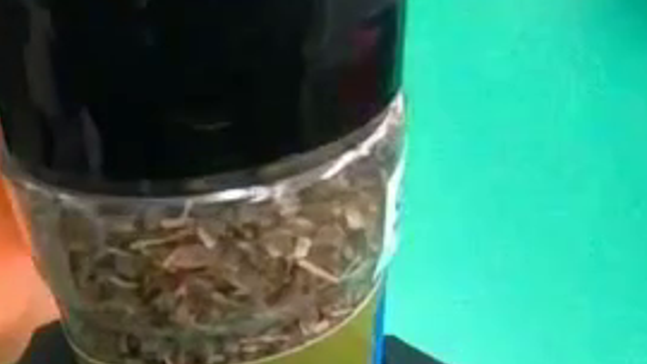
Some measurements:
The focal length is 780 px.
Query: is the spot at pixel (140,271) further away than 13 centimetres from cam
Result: No
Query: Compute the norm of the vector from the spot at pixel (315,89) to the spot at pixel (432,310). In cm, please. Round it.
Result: Best guess: 31 centimetres.
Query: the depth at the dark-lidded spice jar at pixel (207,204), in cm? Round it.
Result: The dark-lidded spice jar at pixel (207,204) sits about 7 centimetres away.
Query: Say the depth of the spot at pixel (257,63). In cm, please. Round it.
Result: The camera is 6 centimetres from the spot at pixel (257,63).
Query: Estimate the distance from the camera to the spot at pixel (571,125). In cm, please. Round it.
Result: Looks like 43 centimetres.
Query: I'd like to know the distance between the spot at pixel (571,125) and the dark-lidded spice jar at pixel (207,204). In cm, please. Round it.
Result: approx 38 centimetres
